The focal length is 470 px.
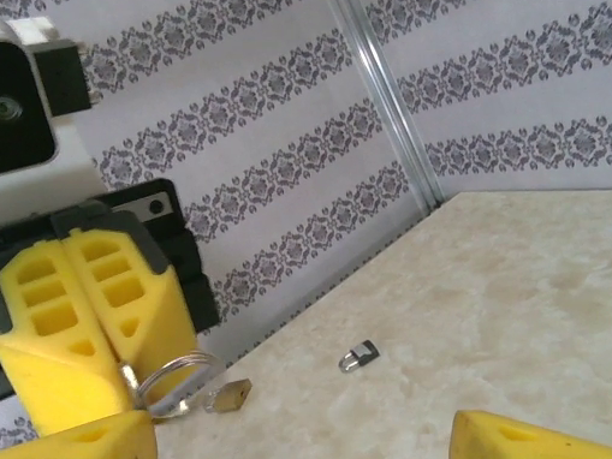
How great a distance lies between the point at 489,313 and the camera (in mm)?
540

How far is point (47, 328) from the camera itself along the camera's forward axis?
0.12 meters

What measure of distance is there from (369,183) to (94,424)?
86.6cm

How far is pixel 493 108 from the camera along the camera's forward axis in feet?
2.46

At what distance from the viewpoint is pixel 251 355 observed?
730 mm

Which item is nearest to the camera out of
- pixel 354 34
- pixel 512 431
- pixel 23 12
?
pixel 512 431

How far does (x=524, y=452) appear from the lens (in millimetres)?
71

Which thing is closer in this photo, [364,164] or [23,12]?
[23,12]

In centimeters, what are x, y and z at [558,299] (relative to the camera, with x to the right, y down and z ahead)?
(27.2, 7.6, 50.5)

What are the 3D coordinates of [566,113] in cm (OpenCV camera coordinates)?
(35.6, -15.8, 65.4)

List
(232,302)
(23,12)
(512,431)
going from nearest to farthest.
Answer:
(512,431)
(23,12)
(232,302)

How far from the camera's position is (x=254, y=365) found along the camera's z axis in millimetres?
698

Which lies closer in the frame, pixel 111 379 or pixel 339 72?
pixel 111 379

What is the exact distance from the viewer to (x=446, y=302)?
60.2 centimetres

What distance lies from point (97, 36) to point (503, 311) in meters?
0.67

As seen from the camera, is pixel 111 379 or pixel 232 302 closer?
pixel 111 379

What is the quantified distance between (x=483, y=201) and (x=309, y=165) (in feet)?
1.02

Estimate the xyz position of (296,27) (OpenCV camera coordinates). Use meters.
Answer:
(-0.017, -0.349, 0.834)

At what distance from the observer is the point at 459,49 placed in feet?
2.44

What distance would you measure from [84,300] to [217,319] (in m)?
0.08

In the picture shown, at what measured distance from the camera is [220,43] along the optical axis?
2.553 feet

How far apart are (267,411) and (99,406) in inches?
19.59

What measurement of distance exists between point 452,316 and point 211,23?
0.58m
